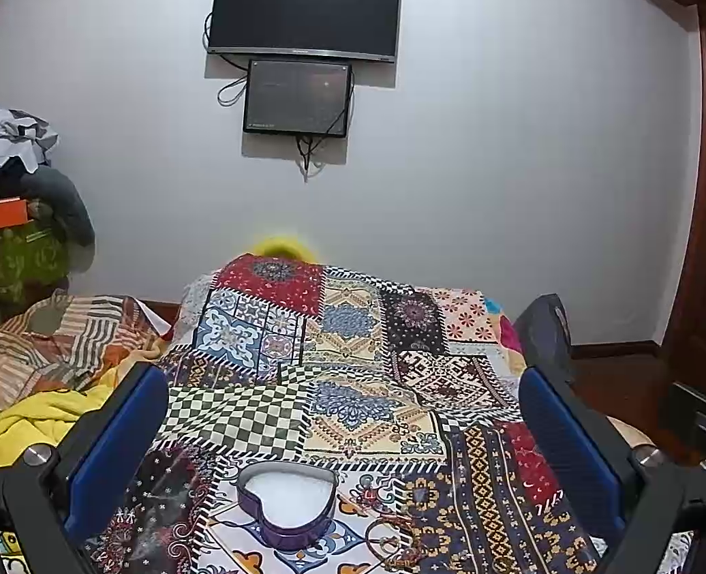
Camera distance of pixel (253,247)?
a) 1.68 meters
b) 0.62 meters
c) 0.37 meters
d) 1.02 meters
a) 1.68 meters
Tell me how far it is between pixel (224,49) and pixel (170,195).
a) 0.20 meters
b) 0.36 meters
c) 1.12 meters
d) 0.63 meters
d) 0.63 meters
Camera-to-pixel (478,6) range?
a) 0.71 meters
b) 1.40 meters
b) 1.40 meters
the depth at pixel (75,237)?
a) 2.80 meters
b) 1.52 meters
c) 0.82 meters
b) 1.52 meters
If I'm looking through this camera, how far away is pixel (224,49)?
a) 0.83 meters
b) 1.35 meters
b) 1.35 meters
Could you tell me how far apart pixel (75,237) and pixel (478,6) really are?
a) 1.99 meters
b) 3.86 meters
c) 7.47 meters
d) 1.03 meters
a) 1.99 meters
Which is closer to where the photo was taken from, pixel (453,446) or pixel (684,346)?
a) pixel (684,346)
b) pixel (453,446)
b) pixel (453,446)
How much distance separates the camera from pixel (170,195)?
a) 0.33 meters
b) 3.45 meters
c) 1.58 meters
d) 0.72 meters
c) 1.58 meters
